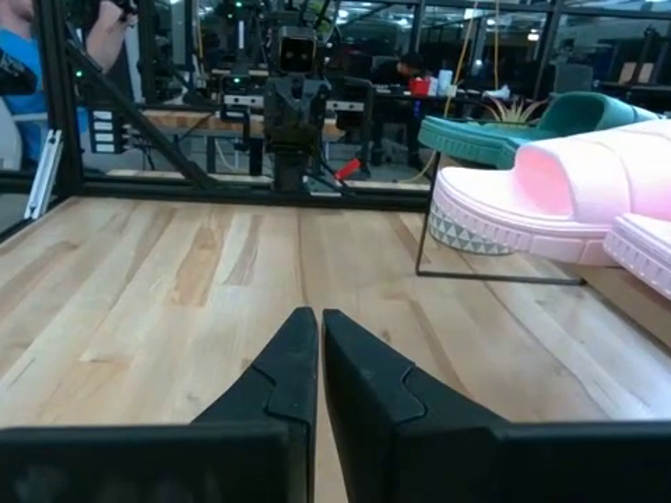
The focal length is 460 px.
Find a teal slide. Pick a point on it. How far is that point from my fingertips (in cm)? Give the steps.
Where the fingertips would meet: at (330, 326), depth ≈ 10.9 cm
Teal slide: at (582, 112), depth ≈ 41.8 cm
Ahead = object depth - fingertip depth = 41.8 - 10.9 = 30.9 cm
Right of the fingertips ≈ 26.4 cm
Down from the fingertips ≈ -14.5 cm
Straight-line distance = √(ahead² + right² + down²) = √(30.9² + 26.4² + (-14.5)²) = 43.2 cm
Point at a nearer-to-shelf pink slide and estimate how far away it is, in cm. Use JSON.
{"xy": [649, 168], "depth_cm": 19.6}
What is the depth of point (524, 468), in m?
0.036
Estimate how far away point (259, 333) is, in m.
0.410
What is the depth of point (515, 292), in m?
0.506
